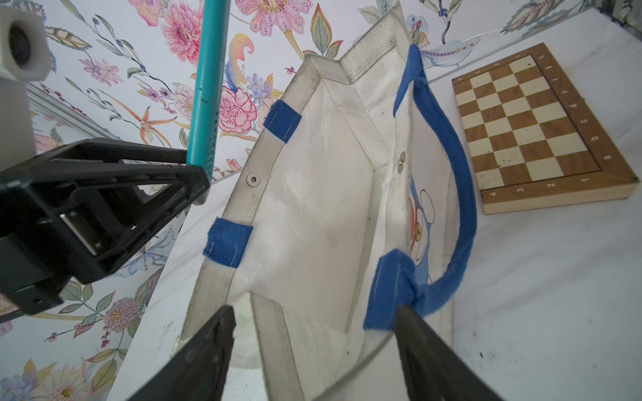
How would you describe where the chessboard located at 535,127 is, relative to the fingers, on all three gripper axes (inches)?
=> 11.0 inches to the right; 1.2 inches up; 9.0 inches forward
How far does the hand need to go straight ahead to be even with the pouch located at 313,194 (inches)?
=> about 7.6 inches
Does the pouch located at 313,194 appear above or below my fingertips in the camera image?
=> above
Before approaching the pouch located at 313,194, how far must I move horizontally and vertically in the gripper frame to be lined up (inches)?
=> 0.1 inches to the left; 1.7 inches down
